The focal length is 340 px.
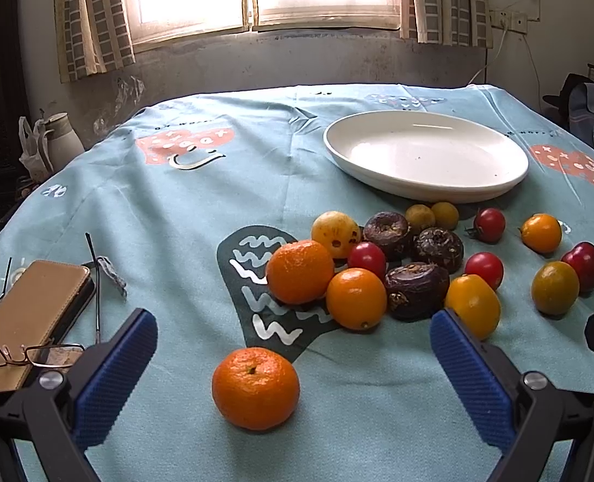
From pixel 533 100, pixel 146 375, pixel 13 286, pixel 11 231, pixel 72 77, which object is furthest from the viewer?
pixel 533 100

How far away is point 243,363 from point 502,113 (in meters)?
0.62

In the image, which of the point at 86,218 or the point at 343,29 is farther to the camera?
the point at 343,29

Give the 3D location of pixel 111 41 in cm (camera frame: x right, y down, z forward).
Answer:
(-68.1, -71.6, 92.2)

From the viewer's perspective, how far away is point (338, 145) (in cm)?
40.0

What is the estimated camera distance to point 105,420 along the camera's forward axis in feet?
0.23

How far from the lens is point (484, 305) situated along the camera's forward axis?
0.570 feet

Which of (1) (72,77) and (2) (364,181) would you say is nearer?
(2) (364,181)

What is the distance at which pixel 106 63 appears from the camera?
96.4 cm

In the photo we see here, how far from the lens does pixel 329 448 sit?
14.3cm

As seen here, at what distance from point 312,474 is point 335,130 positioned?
1.260 ft

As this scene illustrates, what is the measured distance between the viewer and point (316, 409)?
0.533ft

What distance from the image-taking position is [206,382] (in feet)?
0.58

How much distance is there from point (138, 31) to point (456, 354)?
149.1cm

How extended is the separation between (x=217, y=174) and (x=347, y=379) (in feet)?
0.92

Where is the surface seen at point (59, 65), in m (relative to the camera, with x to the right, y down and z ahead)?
(-0.899, -0.641, 0.891)

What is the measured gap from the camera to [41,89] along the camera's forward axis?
1.10 meters

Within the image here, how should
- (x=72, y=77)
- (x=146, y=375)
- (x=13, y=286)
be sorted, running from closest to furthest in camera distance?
(x=146, y=375) → (x=13, y=286) → (x=72, y=77)

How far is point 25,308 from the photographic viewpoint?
202 mm

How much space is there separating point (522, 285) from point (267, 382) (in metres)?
0.20

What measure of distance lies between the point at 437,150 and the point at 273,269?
0.31 m

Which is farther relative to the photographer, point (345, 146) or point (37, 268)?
point (345, 146)

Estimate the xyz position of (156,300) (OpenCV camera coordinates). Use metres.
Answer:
(-0.103, 0.045, 0.228)
